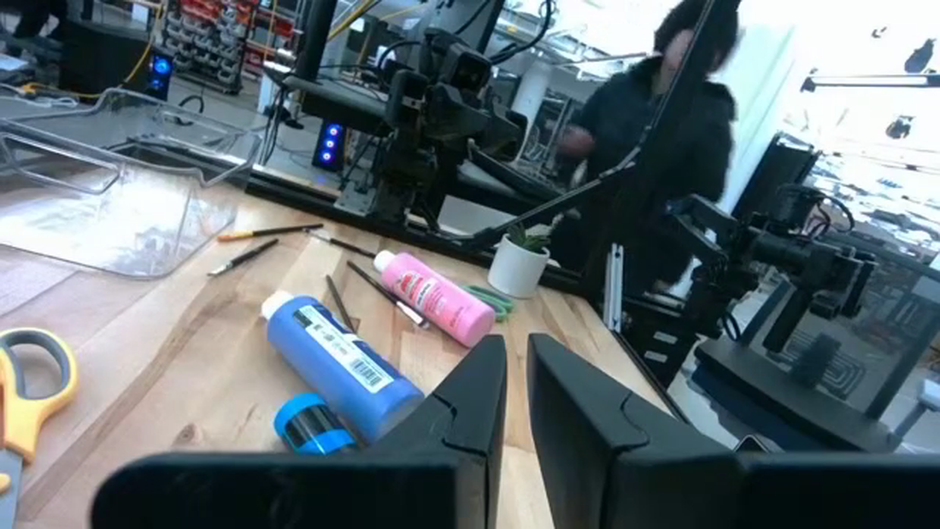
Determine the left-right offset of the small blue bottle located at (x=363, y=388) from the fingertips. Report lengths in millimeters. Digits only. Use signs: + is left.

+84

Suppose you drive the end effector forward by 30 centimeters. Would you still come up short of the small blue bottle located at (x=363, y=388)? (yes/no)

no

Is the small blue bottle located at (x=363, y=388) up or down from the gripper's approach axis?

down

